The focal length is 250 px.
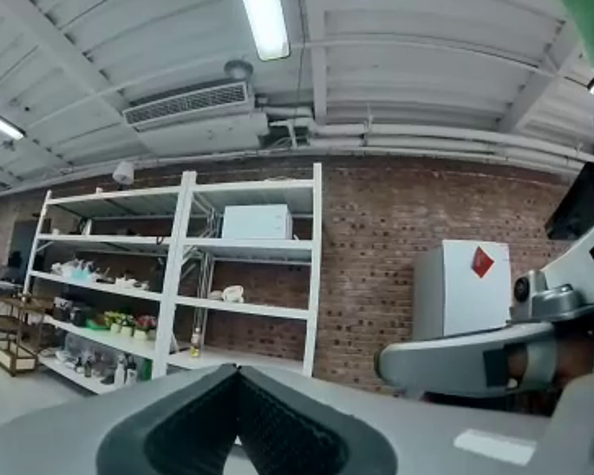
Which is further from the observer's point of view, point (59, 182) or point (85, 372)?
point (59, 182)

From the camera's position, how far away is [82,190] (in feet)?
8.721

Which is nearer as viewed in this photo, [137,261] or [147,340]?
[147,340]

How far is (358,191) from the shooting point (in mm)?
2347

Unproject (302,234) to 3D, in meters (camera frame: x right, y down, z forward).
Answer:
(0.053, -0.030, 2.226)

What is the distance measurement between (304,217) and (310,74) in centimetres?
124.7

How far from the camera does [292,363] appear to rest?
1.805 meters

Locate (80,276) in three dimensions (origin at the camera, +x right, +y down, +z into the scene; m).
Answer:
(-1.903, 0.348, 1.633)

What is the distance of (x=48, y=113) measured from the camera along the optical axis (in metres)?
1.750

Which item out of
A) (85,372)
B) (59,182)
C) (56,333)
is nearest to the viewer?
(85,372)

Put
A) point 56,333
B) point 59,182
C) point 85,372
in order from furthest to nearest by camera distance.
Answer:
point 59,182 → point 56,333 → point 85,372

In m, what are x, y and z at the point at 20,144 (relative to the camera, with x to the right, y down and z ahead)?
(-3.768, -1.434, 1.974)

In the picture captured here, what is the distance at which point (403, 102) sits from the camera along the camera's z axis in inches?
86.41

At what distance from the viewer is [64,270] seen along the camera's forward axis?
166.4 cm

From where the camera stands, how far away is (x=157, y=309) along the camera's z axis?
6.766 feet

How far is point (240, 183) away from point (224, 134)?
81.3 cm

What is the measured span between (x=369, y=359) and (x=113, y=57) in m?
3.350

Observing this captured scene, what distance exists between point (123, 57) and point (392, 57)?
2.211 metres

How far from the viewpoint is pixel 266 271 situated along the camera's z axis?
2154 mm

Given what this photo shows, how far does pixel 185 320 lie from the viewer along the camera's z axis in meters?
2.021

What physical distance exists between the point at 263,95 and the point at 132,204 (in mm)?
1643

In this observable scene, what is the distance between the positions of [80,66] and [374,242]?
2.969 meters

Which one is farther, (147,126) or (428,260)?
(147,126)
